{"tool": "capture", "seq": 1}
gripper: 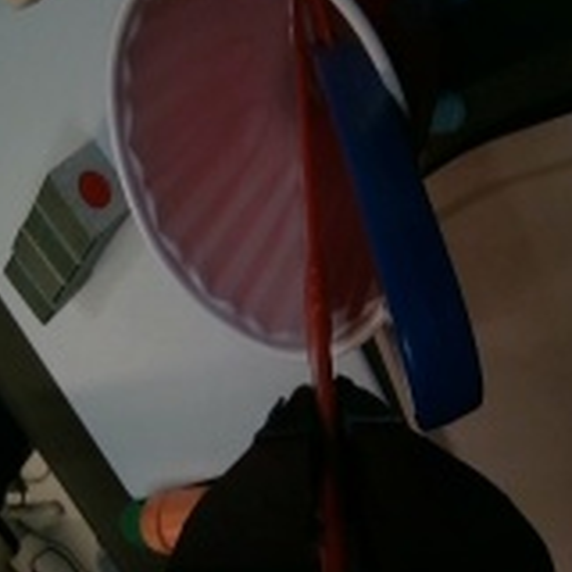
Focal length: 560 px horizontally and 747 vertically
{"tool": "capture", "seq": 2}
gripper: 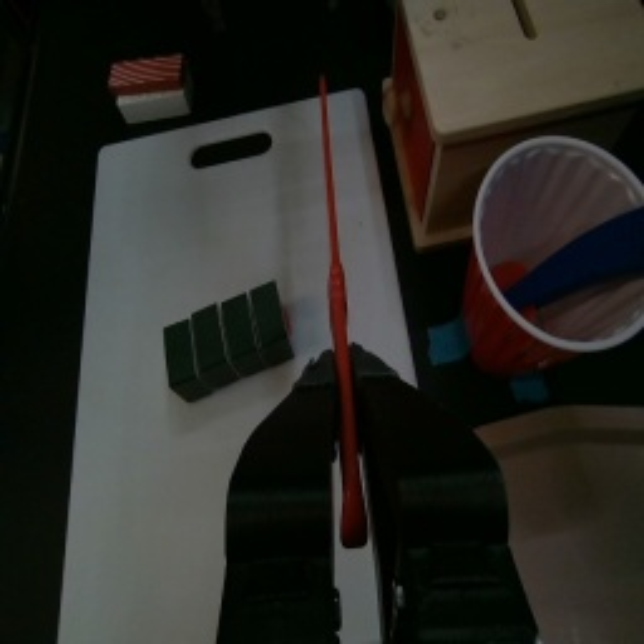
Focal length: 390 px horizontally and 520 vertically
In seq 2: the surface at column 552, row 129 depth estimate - 0.26 m
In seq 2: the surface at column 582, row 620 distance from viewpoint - 0.25 m
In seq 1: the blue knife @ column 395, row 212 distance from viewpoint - 0.11 m
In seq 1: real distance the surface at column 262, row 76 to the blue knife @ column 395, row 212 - 0.12 m
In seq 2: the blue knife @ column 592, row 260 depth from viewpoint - 0.23 m
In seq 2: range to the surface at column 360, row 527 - 0.10 m
